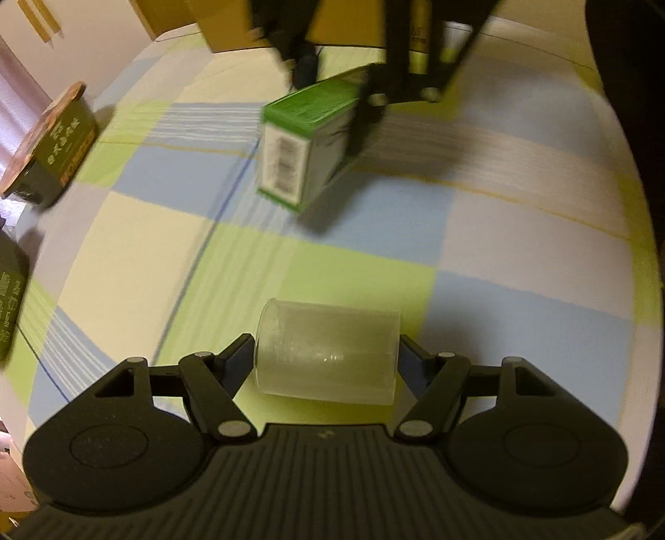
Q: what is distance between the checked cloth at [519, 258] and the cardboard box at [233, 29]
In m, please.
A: about 0.444 metres
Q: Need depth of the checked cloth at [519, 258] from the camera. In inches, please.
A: about 7.1 inches
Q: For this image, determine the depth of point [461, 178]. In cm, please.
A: about 21.4 centimetres
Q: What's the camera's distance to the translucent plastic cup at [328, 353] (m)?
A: about 0.139 metres
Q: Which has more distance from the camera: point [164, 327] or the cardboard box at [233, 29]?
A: the cardboard box at [233, 29]
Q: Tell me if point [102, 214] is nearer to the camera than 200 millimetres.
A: no
